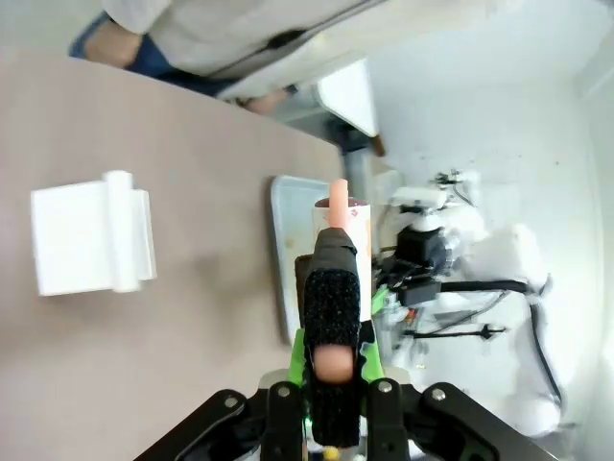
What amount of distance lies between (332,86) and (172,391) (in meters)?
1.023

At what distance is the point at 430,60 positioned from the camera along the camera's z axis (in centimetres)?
282.2

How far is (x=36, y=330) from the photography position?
0.851 ft

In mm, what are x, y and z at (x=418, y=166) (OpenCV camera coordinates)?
(1175, -726, 3493)

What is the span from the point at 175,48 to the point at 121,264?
38.1 cm

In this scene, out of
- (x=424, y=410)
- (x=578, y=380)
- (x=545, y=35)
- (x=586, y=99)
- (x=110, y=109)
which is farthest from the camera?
(x=578, y=380)

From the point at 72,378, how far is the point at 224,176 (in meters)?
0.384

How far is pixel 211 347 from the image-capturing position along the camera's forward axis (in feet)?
1.602

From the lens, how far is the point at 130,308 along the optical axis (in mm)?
372

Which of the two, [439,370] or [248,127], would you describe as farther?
[439,370]

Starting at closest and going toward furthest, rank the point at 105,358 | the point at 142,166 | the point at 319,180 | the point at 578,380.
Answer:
the point at 105,358 → the point at 142,166 → the point at 319,180 → the point at 578,380

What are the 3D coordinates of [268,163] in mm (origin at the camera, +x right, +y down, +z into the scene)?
(-78, -143, 682)

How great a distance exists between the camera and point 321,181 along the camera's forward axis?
851 millimetres

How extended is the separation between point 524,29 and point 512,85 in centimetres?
96.6

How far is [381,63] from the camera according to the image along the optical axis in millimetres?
2985

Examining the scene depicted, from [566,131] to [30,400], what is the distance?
13.068 ft

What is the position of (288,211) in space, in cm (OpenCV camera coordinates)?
(-4.0, -5.0, 73.3)

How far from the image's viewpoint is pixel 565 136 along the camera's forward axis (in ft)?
8.907

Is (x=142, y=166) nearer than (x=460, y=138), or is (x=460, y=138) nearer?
(x=142, y=166)

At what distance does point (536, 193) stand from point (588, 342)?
5.438 ft

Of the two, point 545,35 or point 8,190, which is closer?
point 8,190

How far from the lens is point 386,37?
1.639 feet

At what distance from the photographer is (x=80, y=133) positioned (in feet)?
1.058
